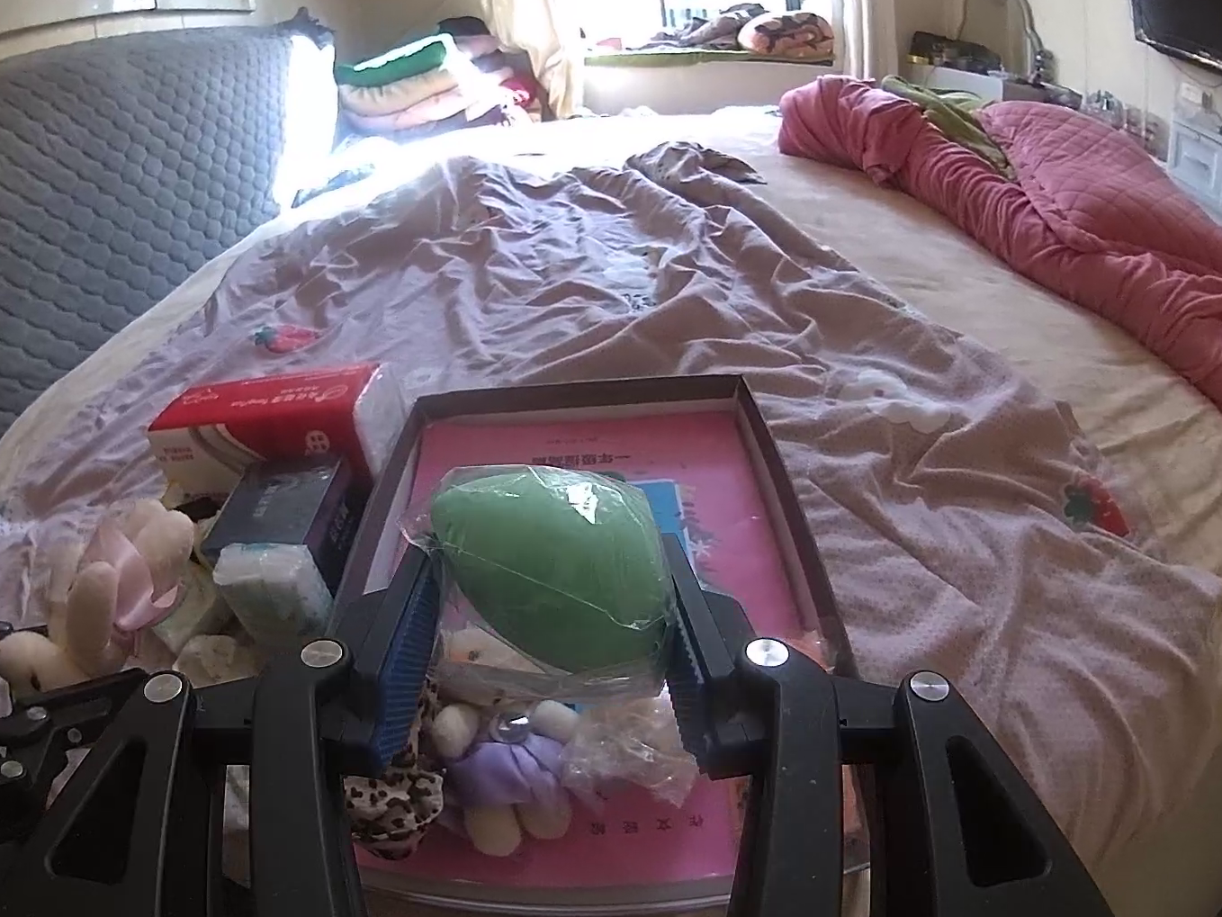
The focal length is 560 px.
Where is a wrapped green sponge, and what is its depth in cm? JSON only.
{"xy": [552, 566], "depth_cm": 9.7}
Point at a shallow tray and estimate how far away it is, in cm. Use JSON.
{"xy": [736, 483], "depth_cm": 31.4}
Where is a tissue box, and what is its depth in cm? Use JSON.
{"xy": [265, 418], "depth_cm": 30.3}
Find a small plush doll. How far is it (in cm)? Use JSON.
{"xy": [507, 768], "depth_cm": 16.8}
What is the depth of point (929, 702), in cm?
5.8
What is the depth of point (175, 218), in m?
0.884
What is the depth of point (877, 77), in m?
2.167
